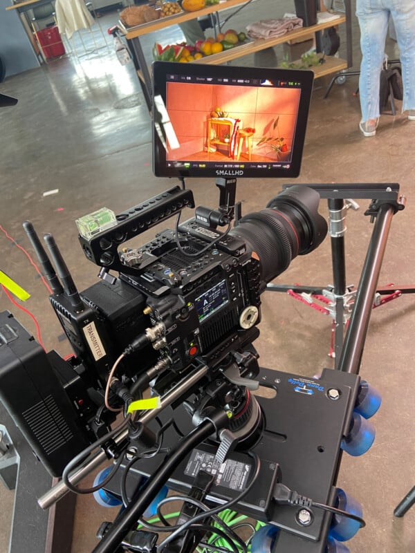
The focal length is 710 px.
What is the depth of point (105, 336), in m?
1.426
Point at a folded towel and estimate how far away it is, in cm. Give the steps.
Position in the image: (272, 27)
Edges: (247, 32), (302, 22)
Span in the image = sqrt((302 - 247)^2 + (32 - 22)^2) = 56 px
True span ≈ 33.7 cm
Depth = focal length * true span / span in the image = 710 * 33.7 / 56 = 427.3 cm
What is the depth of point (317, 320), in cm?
271.6
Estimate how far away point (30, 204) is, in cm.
411.7
